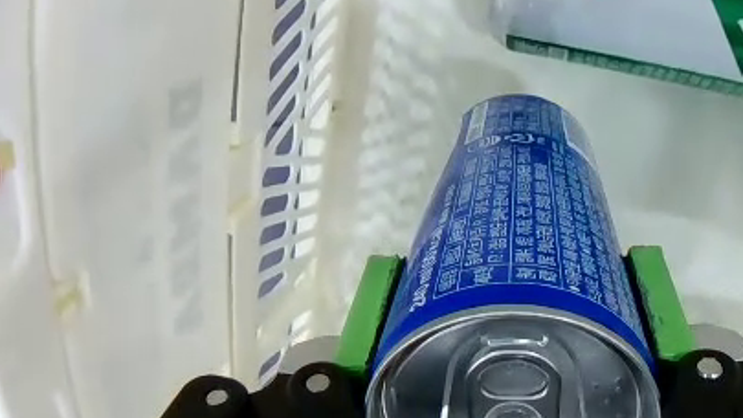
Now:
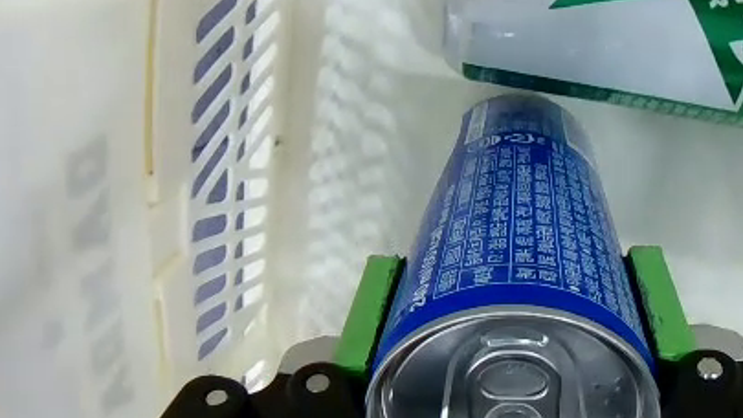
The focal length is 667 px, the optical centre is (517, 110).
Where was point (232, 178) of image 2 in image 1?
[296, 134]
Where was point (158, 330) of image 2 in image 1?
[226, 264]
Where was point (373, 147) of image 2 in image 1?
[419, 114]
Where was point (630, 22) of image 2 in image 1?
[652, 1]
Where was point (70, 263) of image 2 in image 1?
[163, 189]
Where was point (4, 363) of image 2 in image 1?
[102, 271]
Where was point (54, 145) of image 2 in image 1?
[160, 84]
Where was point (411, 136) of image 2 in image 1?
[455, 103]
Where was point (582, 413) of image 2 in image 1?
moved
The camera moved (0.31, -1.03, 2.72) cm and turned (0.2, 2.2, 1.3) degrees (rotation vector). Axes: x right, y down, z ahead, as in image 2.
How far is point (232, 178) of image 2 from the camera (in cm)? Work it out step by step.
In image 1: (296, 134)
Lens distortion: too large to triangulate
Depth ≈ 19.9 cm
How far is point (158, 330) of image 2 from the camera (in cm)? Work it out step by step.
In image 1: (226, 264)
Lens distortion: too large to triangulate
Depth ≈ 15.9 cm
